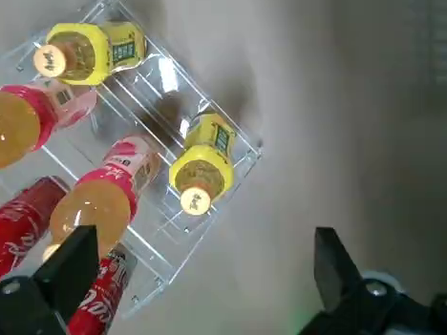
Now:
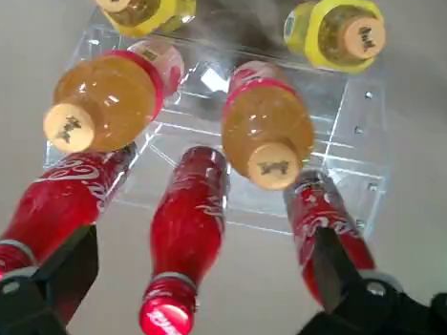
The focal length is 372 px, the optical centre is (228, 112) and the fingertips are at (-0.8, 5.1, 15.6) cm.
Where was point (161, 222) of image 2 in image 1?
out of view
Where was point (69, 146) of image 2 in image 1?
out of view
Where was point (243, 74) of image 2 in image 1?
[123, 149]
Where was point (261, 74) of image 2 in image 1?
[131, 161]
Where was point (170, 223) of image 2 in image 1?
out of view
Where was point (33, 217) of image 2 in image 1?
out of view
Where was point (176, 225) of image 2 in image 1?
out of view
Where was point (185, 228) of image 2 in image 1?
out of view
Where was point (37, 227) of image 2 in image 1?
out of view
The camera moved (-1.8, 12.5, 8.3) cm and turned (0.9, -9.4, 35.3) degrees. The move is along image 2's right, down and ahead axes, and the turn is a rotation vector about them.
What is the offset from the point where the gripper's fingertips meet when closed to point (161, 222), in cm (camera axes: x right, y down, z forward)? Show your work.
Same point in image 1: out of view, so can't triangulate
Estimated depth ≈ 24.1 cm
Right of the camera = (x − centre x) × depth ÷ focal length = (161 − 228) × 24.1 ÷ 372 = -4.3 cm
Down from the camera = (y − centre y) × depth ÷ focal length = (222 − 112) × 24.1 ÷ 372 = 7.1 cm
From the fingertips = (right, down, depth) − fingertips = (-4.3, 7.1, 24.1) − (-0.8, 5.1, 15.6) = (-3.5, 2.0, 8.5) cm
Between the fingers? no
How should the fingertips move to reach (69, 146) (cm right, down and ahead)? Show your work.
Same point in image 1: out of view, so can't triangulate
Estimated depth ≈ 20.4 cm
Right of the camera = (x − centre x) × depth ÷ focal length = (69 − 228) × 20.4 ÷ 372 = -8.7 cm
Down from the camera = (y − centre y) × depth ÷ focal length = (146 − 112) × 20.4 ÷ 372 = 1.9 cm
From the fingertips = (right, down, depth) − fingertips = (-8.7, 1.9, 20.4) − (-0.8, 5.1, 15.6) = (-7.9, -3.2, 4.8) cm
Between the fingers? no
